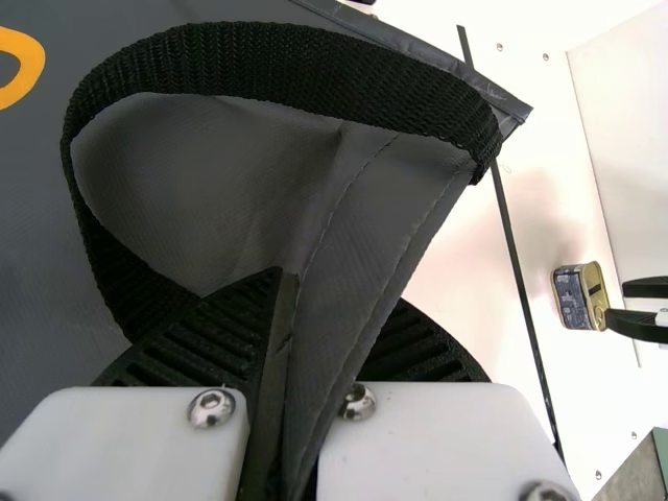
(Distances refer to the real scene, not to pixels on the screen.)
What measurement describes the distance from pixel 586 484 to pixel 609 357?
7.95 inches

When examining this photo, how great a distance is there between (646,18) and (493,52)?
0.281 meters

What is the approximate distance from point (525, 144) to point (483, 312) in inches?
11.08

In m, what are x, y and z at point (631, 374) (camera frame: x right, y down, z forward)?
(0.514, 0.224, 0.696)

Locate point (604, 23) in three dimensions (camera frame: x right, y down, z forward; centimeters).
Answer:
(45.3, -36.9, 67.4)

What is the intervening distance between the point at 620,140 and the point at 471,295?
0.450 meters

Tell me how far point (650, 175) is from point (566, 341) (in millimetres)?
322

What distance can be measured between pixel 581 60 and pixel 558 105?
0.395 ft

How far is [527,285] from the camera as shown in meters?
0.566

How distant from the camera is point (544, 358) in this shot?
0.562m

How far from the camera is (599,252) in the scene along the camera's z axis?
69.6cm

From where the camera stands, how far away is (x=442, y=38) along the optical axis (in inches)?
21.45

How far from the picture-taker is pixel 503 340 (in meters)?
0.520

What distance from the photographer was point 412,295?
0.447 metres

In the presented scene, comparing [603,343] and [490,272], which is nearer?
[490,272]

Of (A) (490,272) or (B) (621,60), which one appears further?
(B) (621,60)

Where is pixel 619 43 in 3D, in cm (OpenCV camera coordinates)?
(48.4, -34.1, 68.5)

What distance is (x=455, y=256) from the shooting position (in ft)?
1.621

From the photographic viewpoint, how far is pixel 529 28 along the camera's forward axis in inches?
25.23

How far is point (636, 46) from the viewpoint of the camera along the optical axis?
66.7 cm

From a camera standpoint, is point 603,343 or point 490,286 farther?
point 603,343
